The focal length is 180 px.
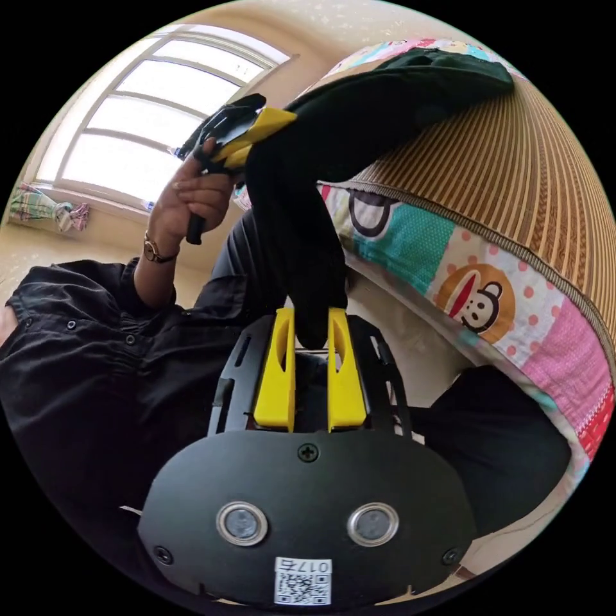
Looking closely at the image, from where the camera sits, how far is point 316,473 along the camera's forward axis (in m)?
0.039

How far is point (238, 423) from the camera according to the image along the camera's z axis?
0.056 metres

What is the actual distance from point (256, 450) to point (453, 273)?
0.181m

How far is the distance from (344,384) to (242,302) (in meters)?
0.345

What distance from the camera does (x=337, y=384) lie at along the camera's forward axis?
72mm

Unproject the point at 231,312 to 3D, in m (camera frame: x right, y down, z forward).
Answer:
(-0.157, -0.003, 0.353)

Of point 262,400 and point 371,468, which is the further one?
point 262,400

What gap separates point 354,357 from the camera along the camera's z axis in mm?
84

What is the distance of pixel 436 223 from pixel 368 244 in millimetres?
89

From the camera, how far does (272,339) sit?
92mm

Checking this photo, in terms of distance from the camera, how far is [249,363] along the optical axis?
79mm

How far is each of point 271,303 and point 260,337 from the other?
1.139ft

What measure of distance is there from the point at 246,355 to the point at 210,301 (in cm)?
34.8

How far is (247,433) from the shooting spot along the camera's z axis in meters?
0.048

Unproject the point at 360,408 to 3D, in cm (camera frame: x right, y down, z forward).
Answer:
(2.1, 3.6, 6.2)

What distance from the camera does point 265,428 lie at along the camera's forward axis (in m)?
0.059

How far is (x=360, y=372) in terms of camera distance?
2.98 inches

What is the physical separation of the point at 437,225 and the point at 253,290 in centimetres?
37.8

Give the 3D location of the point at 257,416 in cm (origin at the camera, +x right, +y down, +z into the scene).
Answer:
(-1.9, 3.8, 6.0)

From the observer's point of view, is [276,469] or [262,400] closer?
[276,469]
